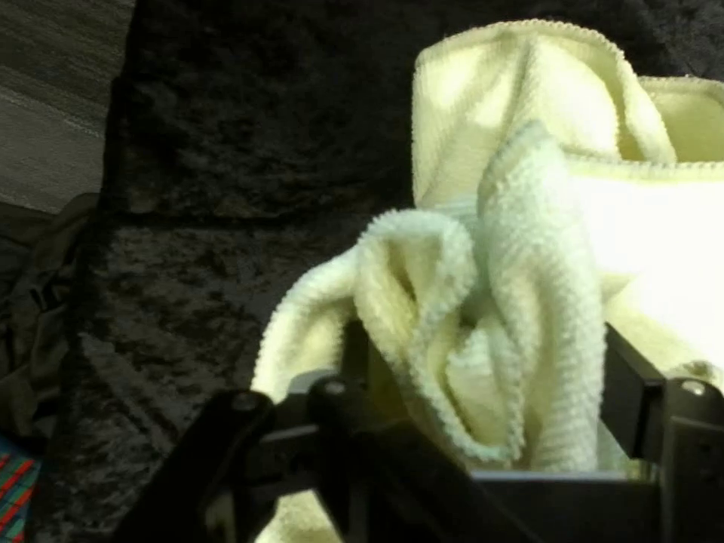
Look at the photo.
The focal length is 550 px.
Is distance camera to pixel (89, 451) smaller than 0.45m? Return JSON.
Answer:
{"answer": true}
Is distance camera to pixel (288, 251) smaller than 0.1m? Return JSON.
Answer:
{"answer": false}
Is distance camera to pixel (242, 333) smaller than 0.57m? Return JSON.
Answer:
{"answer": true}
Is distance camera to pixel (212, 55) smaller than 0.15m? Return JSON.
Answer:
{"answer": false}
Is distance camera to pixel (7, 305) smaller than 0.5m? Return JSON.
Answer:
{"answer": false}
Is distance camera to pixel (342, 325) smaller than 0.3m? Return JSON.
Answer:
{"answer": true}
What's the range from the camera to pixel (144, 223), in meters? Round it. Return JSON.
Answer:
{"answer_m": 0.23}
